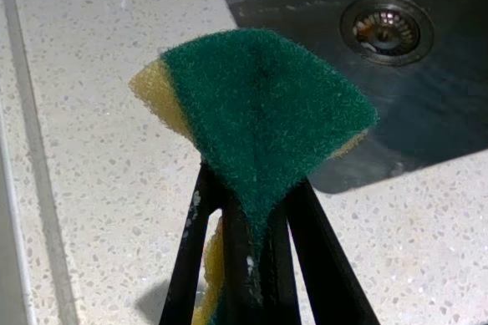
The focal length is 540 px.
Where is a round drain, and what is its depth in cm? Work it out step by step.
Position in the image: (388, 33)
Endpoints: (341, 30), (432, 30)
Size in pixels = 432 - 341 = 91 px
Actual size ~ 11.6 cm
Depth = focal length * actual size / size in pixels = 540 * 11.6 / 91 = 68.8 cm
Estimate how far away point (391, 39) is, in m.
0.681
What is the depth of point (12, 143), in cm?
34.8
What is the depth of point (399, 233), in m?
0.315
